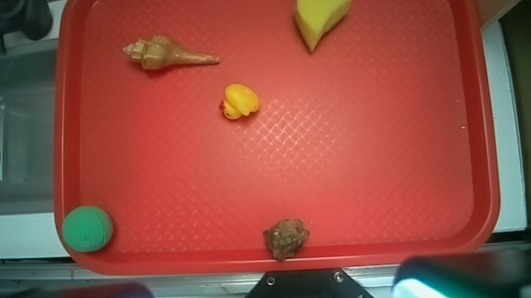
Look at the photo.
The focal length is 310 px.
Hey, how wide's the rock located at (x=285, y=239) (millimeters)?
about 36 mm
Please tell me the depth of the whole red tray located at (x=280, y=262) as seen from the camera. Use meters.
about 0.263 m
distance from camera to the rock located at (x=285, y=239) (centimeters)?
about 25.1 cm
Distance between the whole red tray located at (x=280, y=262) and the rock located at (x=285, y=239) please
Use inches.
about 1.0 in
